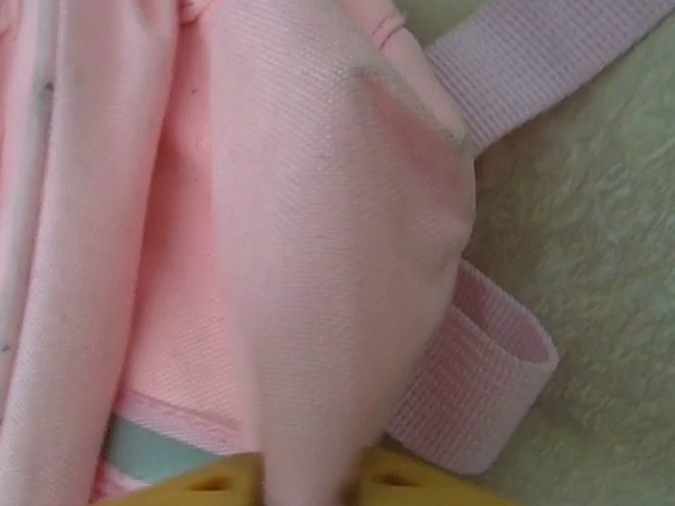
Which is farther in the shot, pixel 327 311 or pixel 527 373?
pixel 527 373

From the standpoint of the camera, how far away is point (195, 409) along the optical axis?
0.113m

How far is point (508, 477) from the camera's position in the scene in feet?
0.387

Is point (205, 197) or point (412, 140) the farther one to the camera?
point (205, 197)

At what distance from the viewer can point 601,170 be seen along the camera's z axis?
109mm

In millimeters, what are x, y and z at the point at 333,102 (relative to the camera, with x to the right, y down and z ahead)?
(-1, -20, 81)

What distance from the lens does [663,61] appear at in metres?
0.104

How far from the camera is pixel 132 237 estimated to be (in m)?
0.115

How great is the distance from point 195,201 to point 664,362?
0.086m

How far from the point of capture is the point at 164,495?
75mm

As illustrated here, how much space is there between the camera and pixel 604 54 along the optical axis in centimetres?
10.9

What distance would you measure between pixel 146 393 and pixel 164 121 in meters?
0.053

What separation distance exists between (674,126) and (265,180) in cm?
6.8

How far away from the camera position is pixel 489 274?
0.122m

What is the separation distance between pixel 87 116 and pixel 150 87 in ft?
0.042

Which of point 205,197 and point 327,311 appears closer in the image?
point 327,311

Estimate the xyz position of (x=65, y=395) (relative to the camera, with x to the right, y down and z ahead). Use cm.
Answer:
(-5.1, 2.7, 11.1)

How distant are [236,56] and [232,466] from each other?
6.1 cm

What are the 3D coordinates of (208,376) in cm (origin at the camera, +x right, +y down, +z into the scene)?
(-2.4, 2.3, 11.3)

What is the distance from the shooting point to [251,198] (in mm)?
88
